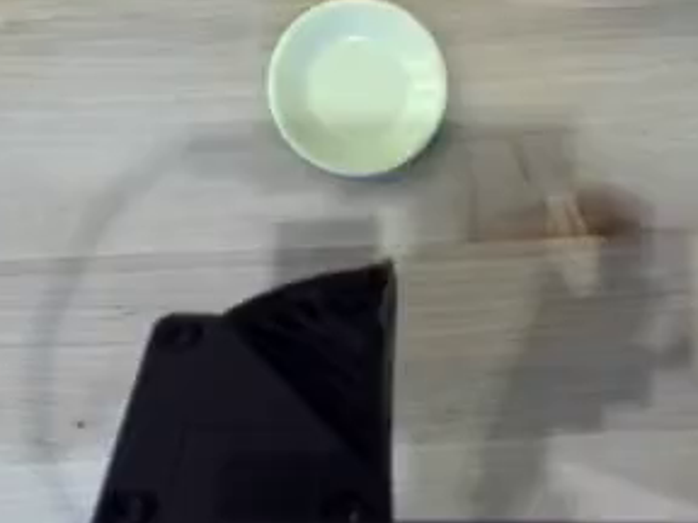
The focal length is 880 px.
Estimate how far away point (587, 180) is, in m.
0.408
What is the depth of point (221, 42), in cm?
40.0
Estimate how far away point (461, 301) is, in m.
0.405
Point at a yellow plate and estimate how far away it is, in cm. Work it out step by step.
Location: (355, 69)
Endpoints: (270, 85), (447, 85)
Apparent span = 447 - 270 = 177 px
Physical span: about 7.9 cm
Distance = focal length * physical span / apparent span = 880 * 7.9 / 177 = 39.3 cm
